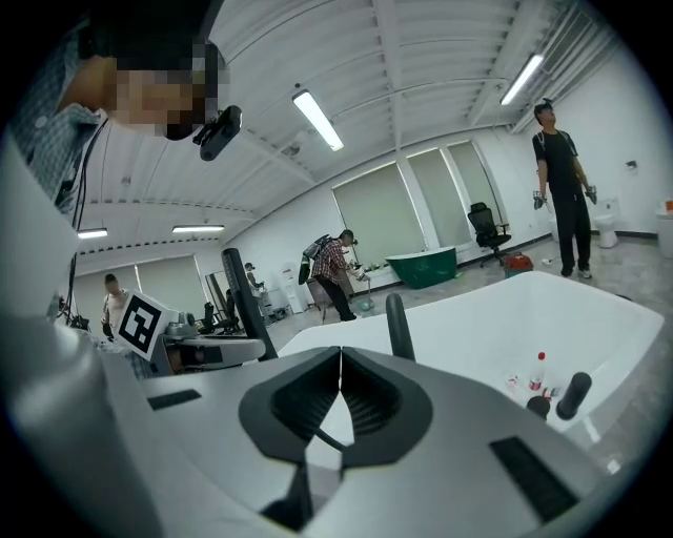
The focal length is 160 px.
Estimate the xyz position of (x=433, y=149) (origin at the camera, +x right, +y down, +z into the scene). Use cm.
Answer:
(200.8, -250.5, 258.3)

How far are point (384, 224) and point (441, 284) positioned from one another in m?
1.662

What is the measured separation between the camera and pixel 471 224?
2.582m

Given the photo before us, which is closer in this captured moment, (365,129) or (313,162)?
(365,129)

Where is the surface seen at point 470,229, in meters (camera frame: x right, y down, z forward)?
(2.687, -0.777, 2.630)

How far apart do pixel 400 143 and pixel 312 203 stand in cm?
226.2

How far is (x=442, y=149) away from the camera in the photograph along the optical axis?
248.9cm

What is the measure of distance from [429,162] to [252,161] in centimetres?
336.4

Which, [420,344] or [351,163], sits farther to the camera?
[351,163]

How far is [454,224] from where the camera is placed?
273.6cm

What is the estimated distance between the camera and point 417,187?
9.272 feet

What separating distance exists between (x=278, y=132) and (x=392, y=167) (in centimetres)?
237.0

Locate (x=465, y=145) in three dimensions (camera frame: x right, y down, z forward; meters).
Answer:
(2.685, -2.602, 2.297)

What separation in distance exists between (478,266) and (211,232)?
21.062ft

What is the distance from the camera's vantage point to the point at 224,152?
163.5 centimetres

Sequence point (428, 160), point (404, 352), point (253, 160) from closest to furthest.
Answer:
point (404, 352) → point (253, 160) → point (428, 160)

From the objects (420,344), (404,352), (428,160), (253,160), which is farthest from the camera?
(428,160)

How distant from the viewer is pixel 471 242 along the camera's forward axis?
2612mm

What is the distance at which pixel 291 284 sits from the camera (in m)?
3.822

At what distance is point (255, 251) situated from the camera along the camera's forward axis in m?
4.195

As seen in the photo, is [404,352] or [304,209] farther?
[304,209]

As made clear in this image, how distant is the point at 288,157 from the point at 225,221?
8.267 ft

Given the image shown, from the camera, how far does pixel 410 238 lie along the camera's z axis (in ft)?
10.236
